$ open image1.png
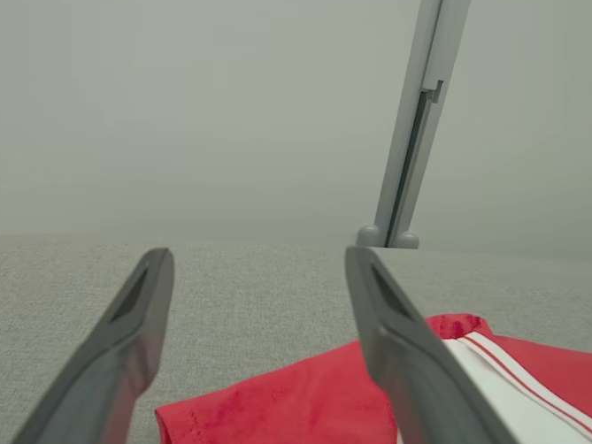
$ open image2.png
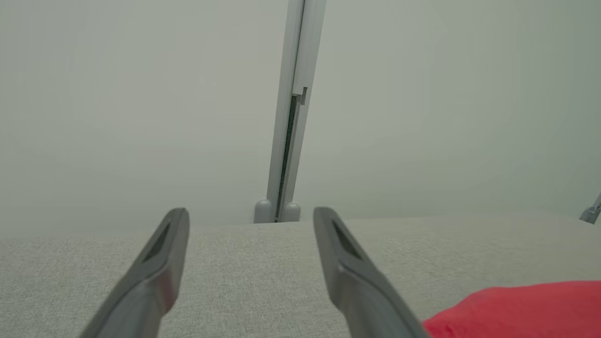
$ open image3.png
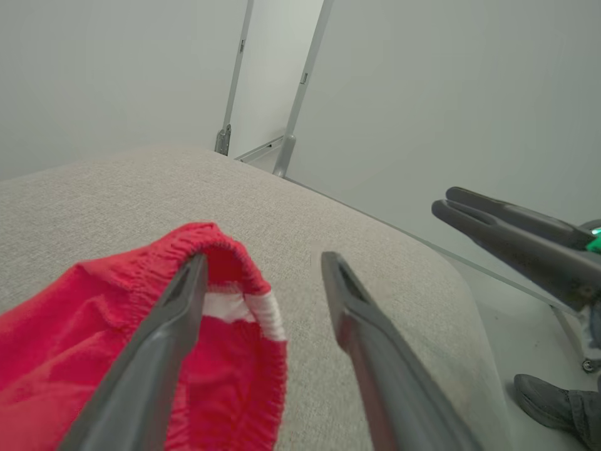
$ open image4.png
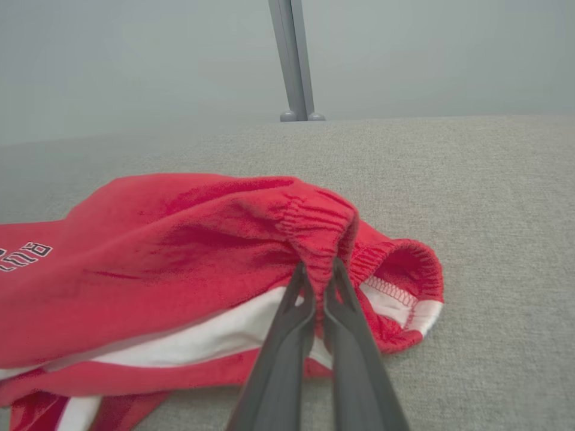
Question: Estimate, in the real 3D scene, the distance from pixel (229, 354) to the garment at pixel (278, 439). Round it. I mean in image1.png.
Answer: 8 cm

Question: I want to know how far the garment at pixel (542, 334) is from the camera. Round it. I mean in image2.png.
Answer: 23 cm

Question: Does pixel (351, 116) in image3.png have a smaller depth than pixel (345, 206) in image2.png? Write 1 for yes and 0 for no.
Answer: 0

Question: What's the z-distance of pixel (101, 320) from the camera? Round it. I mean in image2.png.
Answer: 6 cm

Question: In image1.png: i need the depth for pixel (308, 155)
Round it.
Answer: 75 cm

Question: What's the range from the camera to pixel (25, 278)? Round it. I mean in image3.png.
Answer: 17 cm

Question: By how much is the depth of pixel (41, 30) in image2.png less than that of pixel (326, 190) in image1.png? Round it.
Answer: 30 cm

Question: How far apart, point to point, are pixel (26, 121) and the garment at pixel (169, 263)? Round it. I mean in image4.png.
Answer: 105 cm

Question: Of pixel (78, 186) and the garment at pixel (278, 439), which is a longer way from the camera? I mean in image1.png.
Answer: pixel (78, 186)

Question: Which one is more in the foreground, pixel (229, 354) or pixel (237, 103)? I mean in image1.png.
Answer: pixel (229, 354)

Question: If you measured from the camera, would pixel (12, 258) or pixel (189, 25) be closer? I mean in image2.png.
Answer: pixel (12, 258)

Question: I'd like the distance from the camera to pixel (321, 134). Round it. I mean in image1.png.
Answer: 73 cm

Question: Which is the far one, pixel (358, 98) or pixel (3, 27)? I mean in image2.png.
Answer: pixel (358, 98)

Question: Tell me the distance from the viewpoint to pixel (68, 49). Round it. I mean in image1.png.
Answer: 64 cm

